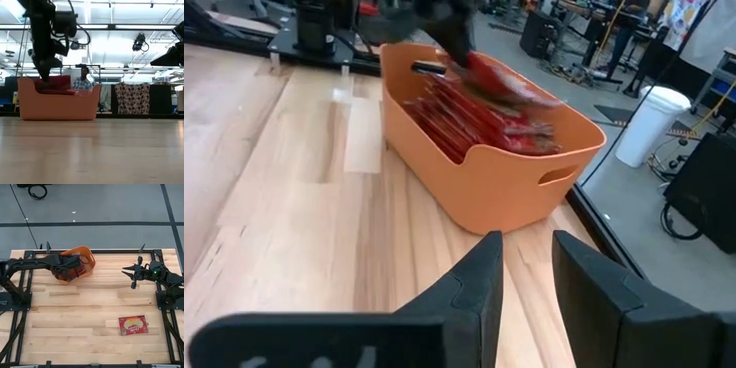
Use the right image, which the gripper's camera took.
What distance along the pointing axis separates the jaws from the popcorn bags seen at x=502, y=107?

305 millimetres

